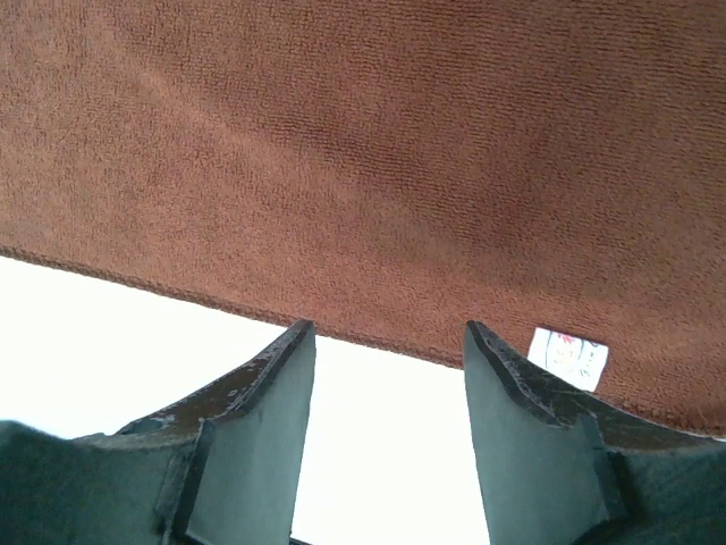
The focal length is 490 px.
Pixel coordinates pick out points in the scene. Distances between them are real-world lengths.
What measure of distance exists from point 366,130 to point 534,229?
64mm

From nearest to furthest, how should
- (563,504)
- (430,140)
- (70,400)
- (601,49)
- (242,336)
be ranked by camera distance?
1. (563,504)
2. (601,49)
3. (430,140)
4. (242,336)
5. (70,400)

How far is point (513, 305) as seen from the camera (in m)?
0.170

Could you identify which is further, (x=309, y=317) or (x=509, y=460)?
(x=309, y=317)

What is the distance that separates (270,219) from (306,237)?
15 millimetres

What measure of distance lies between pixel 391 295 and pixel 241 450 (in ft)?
0.373

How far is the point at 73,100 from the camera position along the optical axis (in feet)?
0.612

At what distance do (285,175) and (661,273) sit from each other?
130 millimetres

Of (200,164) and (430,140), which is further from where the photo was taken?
(200,164)

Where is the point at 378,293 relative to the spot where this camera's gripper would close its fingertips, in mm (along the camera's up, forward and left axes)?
(9, 34, 2)

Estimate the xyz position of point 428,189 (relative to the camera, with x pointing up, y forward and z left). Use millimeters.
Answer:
(28, 162, -22)

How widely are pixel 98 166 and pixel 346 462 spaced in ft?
0.530

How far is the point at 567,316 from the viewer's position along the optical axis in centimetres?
16.6

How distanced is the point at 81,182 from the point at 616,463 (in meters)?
0.213

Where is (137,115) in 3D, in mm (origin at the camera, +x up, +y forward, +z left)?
(57, 182, 81)

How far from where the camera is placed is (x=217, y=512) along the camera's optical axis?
0.065m

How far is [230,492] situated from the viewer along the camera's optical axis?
69 mm

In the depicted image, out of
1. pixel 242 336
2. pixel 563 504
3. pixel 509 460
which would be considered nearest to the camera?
pixel 563 504

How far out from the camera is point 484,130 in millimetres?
150

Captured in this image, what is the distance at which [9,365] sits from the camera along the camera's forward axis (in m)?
0.262

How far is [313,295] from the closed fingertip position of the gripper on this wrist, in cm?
5.1

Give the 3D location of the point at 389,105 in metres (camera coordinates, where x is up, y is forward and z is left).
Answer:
(0.053, 0.156, -0.009)

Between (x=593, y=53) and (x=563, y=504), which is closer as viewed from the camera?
(x=563, y=504)

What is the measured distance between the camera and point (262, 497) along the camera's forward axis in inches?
3.40

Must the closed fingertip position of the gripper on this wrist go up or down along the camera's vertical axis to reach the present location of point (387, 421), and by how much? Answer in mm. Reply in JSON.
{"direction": "down", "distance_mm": 46}

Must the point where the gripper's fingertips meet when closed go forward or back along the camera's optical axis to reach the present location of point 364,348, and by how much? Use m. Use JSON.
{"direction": "forward", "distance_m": 0.046}

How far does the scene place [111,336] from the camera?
0.764 ft
